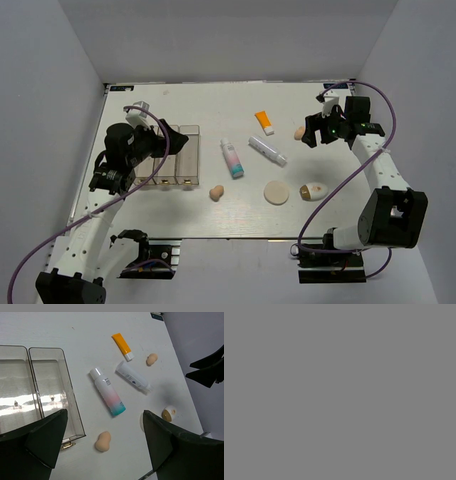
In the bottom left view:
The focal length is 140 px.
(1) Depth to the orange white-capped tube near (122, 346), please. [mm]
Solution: 529
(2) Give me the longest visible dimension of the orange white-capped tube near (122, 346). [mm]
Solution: 116
